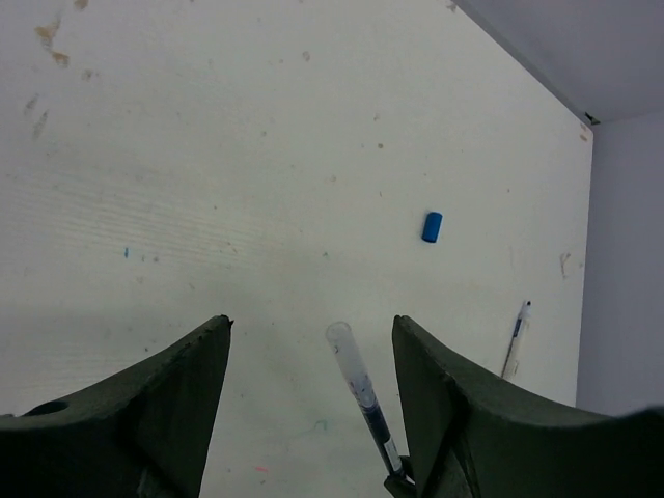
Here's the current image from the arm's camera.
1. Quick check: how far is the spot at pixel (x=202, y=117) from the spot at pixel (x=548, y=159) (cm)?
54.8
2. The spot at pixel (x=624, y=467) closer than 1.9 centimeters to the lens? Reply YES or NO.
NO
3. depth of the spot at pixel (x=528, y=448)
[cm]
5.0
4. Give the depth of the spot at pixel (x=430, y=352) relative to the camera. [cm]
10.1
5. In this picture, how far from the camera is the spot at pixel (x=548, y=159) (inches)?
24.7
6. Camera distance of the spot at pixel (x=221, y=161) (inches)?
11.6
